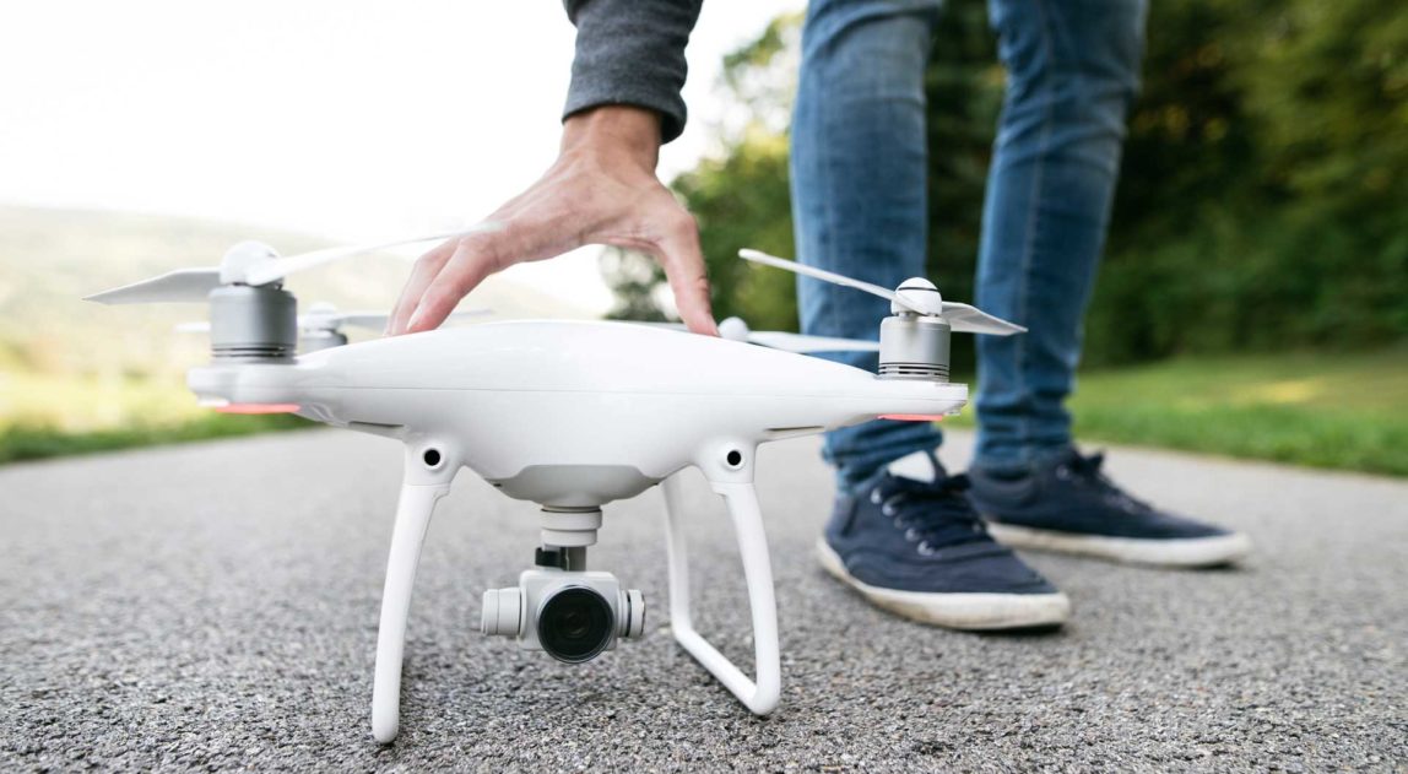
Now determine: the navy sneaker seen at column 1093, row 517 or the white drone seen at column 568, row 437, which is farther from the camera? navy sneaker
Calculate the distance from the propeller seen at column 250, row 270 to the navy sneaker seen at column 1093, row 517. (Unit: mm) 667
